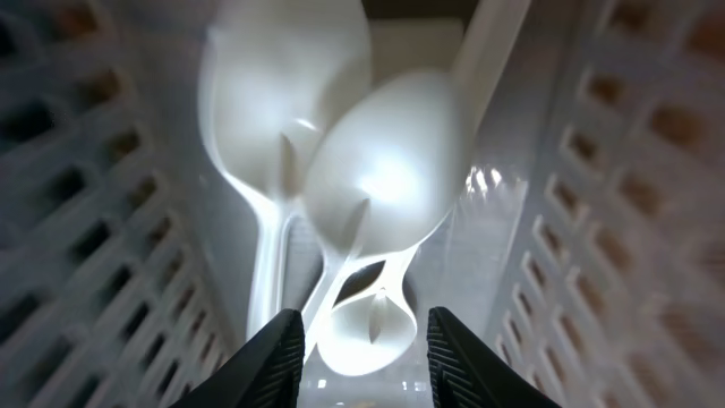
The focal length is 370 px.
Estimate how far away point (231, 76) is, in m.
0.087
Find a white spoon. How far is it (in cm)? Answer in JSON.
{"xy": [389, 169], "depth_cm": 9.3}
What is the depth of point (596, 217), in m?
0.080
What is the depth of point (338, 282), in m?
0.116
